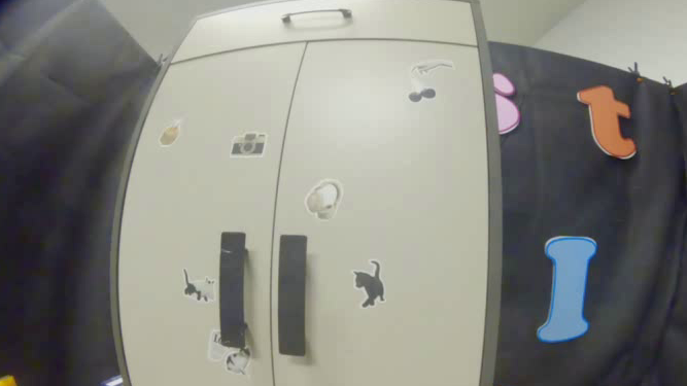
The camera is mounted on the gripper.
Are the camera and the spot at (653, 234) separated by more than 500 millimetres? Yep
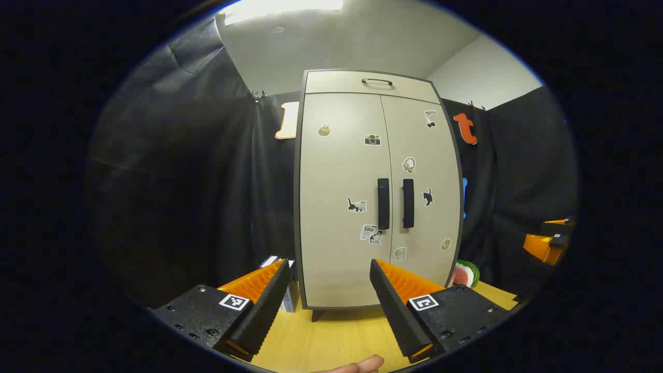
Are the camera and the shoe cabinet at pixel (341, 206) separated by more than 200 millimetres? Yep
